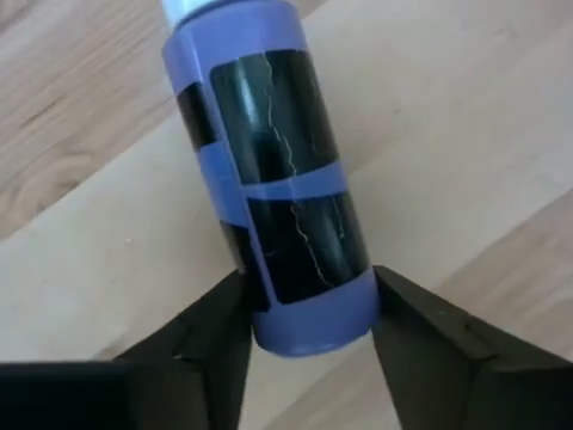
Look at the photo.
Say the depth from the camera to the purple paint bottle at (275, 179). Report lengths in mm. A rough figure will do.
roughly 82mm
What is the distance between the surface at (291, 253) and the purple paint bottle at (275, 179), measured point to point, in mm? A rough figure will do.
roughly 16mm
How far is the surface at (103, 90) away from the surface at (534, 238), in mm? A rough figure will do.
roughly 138mm
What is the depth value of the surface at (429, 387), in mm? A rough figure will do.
roughly 71mm
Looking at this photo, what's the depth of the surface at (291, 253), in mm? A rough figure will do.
roughly 84mm
